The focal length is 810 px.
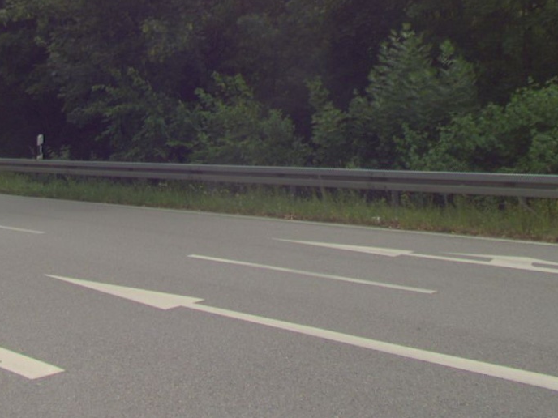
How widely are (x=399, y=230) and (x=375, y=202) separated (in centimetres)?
262

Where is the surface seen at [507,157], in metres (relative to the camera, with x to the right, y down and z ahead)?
(3.60, -0.85, 13.69)

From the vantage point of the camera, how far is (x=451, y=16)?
22025mm

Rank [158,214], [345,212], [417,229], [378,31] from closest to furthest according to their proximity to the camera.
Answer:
1. [417,229]
2. [345,212]
3. [158,214]
4. [378,31]

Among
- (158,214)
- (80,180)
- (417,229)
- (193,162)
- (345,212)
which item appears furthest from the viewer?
(80,180)

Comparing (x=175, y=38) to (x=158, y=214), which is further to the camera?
(x=175, y=38)

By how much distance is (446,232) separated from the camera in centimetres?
1157

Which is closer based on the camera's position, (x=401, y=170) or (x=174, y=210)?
(x=401, y=170)

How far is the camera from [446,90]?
14.2 metres

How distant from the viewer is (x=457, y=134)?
1334cm

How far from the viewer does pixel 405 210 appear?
13.0m

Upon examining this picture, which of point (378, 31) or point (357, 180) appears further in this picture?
point (378, 31)

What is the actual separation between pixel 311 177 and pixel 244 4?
1339 centimetres

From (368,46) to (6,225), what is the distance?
10908mm

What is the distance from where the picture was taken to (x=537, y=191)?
11509mm

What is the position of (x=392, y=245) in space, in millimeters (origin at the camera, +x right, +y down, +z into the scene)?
(1375, 416, 10577)

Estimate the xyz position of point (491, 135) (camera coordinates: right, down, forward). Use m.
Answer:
(3.45, -1.21, 13.99)

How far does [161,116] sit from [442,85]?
238 inches

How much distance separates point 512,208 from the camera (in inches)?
455

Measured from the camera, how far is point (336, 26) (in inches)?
957

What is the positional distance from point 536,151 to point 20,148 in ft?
83.2

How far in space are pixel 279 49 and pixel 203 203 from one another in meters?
9.42

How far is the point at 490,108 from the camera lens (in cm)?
1376
